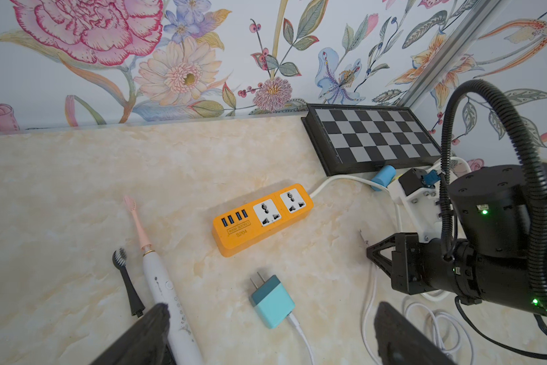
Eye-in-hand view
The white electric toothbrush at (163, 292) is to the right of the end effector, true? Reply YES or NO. NO
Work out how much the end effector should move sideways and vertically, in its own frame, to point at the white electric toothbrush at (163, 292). 124mm left; 124mm down
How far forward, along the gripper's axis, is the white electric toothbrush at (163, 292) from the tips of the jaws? approx. 116mm
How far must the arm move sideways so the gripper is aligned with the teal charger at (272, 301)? 1mm left
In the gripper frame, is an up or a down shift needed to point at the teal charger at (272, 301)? down
